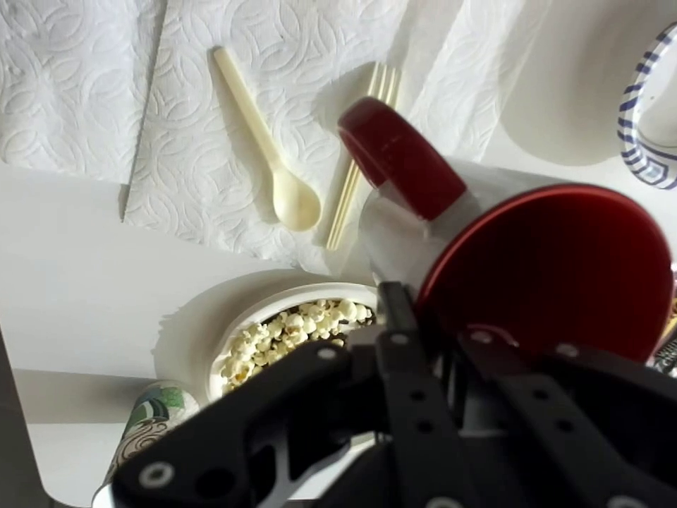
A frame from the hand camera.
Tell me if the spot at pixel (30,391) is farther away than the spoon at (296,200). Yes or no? Yes
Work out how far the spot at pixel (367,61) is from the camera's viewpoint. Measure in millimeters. Around 359 millimeters
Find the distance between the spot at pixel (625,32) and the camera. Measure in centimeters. Around 37.5 centimeters
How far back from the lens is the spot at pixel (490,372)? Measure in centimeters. Around 11.0 centimeters
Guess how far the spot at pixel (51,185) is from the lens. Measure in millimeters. Around 371 millimeters
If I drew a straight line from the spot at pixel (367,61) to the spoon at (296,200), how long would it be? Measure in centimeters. Around 11.3 centimeters
